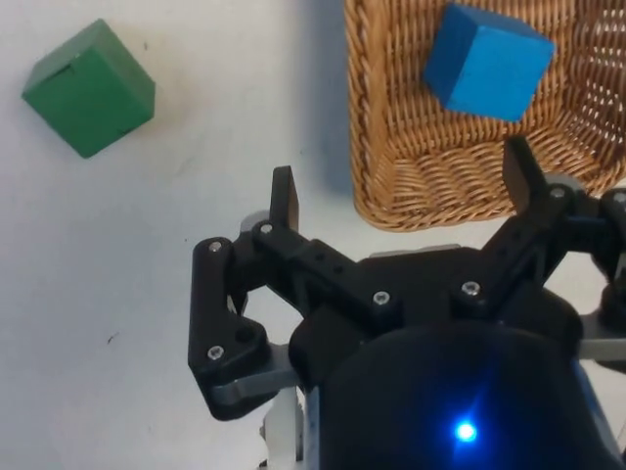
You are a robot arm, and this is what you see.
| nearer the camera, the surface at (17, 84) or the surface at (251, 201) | surface at (17, 84) |
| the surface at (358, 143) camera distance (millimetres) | 358 |
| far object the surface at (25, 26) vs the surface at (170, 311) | surface at (170, 311) |
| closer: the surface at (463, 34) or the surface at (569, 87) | surface at (463, 34) |
